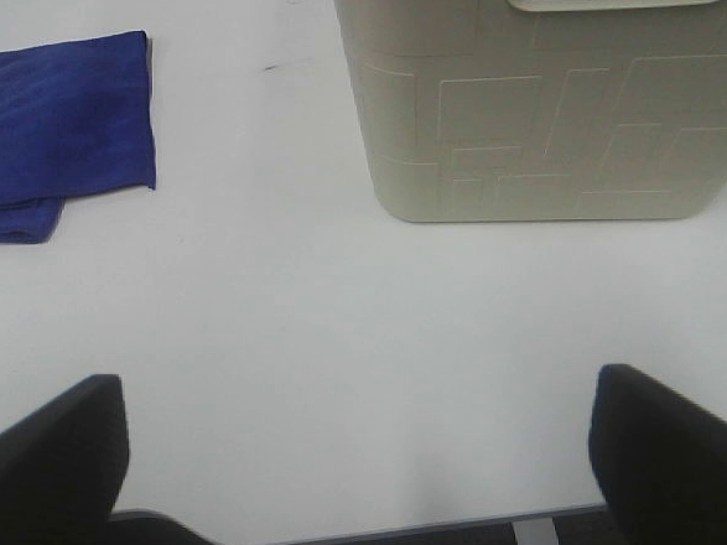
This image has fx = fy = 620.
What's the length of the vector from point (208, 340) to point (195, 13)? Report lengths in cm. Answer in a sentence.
As the crow flies, point (208, 340) to point (195, 13) is 31.3 centimeters.

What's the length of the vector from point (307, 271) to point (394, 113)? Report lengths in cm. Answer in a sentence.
As the crow flies, point (307, 271) to point (394, 113) is 12.3 centimeters.

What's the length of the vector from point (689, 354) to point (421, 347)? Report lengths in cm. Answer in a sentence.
As the crow flies, point (689, 354) to point (421, 347) is 14.1 centimeters.

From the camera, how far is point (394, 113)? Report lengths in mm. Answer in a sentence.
The depth of point (394, 113) is 300 millimeters.

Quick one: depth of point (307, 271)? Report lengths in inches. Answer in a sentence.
Measured from the camera, point (307, 271) is 15.1 inches away.

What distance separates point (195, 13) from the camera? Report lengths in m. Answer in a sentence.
From the viewpoint of this photo, point (195, 13) is 0.527 meters away.

